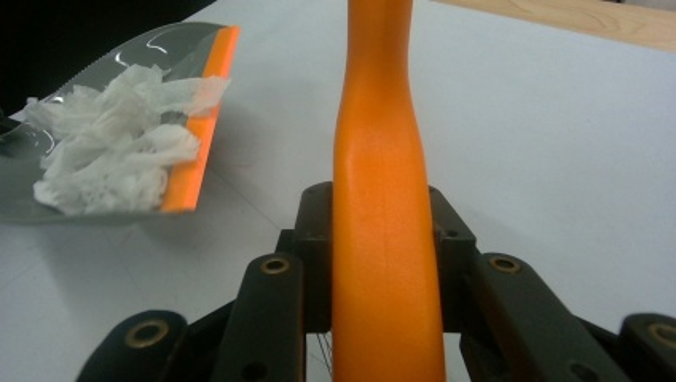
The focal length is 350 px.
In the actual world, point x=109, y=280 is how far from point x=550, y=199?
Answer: 11.6 inches.
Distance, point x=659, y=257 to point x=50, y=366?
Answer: 13.7 inches.
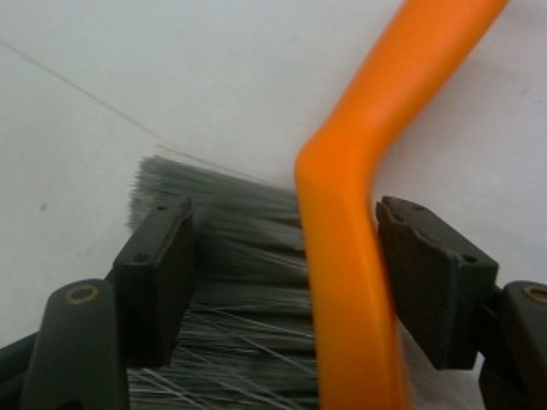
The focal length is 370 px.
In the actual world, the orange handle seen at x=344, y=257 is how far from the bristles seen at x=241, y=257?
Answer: 1.1 inches.
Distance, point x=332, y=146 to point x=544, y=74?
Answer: 3.2 inches.
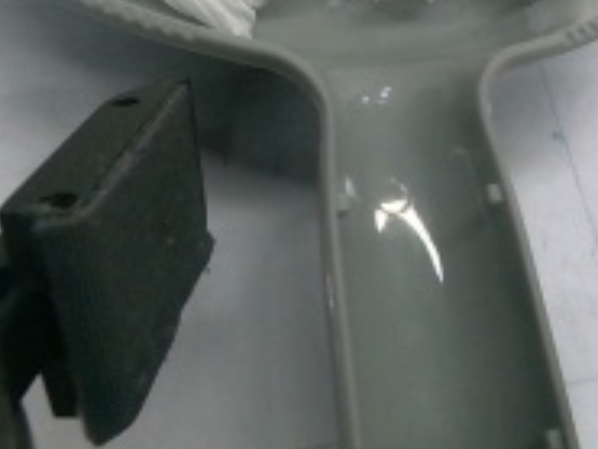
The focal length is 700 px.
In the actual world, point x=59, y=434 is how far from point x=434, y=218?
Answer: 2.7 inches.
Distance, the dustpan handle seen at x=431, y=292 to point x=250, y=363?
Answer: 1.8 inches.
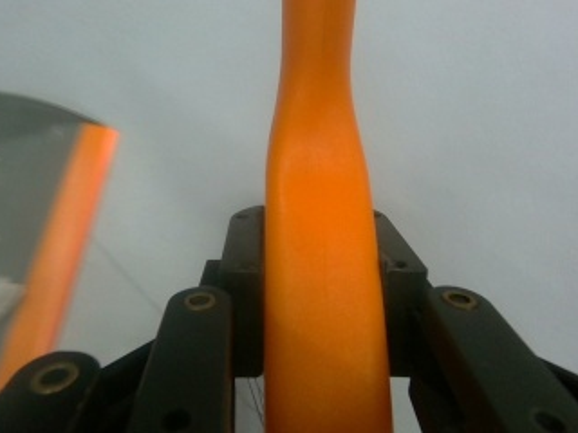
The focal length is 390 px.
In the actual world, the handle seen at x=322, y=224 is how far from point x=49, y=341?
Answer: 5.5 inches.
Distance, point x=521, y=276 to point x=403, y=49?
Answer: 5.0 inches.
